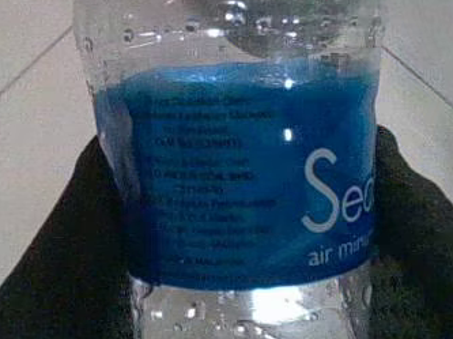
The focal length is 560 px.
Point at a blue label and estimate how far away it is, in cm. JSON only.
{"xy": [242, 161], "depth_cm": 6.8}
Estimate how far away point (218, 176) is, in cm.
6.8
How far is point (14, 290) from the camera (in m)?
0.07
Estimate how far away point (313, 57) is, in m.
0.07
